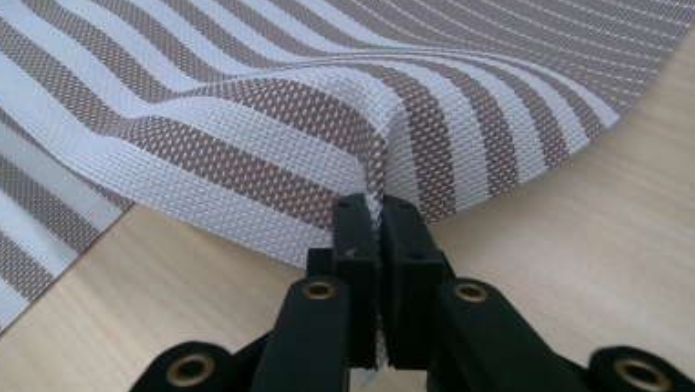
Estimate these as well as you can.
Please compute the straight-line distance between the spot at (610, 15) and the spot at (186, 174). (Unit: centimeters) No need to be exact.
Answer:
23
Please report the distance between the lens and the spot at (186, 174). (Unit: centimeters) No need to be exact.
Answer:
12
What's the distance to the spot at (610, 15) from the camera position (centimeters)? No need to be exact.
Answer:
21
Which one is deeper in the image, the spot at (400, 139) or the spot at (363, 48)?
Answer:
spot at (363, 48)
How far off is the spot at (108, 57) from whoever took this picture (centimeters)? No need to be exact.
Answer:
19
What is the Euclidean distance between the spot at (442, 90) and the spot at (400, 139) (centimeters)? No need to be exact.
Answer:
2
Tell me the distance from the viewpoint to the spot at (396, 112). (Unit: centimeters) No need to be exact.
Answer:
11
